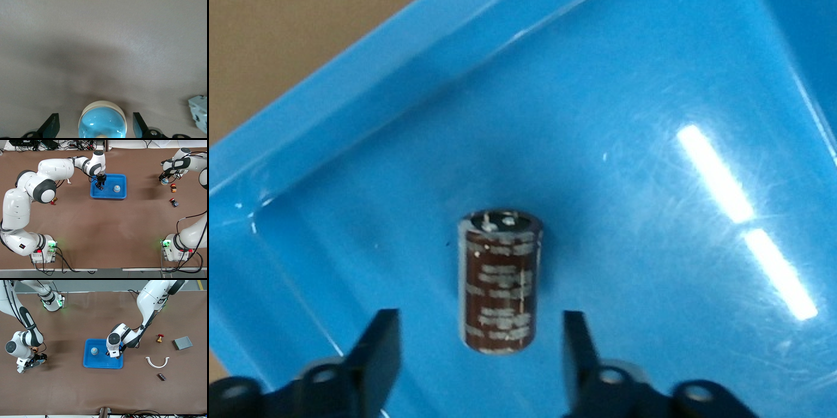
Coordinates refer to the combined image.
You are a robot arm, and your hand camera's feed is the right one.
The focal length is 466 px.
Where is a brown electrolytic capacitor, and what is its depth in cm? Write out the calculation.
Location: (501, 280)
Edge pixels: (501, 210), (501, 354)
Apparent size = 354 - 210 = 144 px
True size ~ 4.9 cm
Distance = focal length * true size / apparent size = 466 * 4.9 / 144 = 15.9 cm
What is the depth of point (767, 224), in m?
0.167
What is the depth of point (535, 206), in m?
0.178
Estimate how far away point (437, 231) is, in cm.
18.6
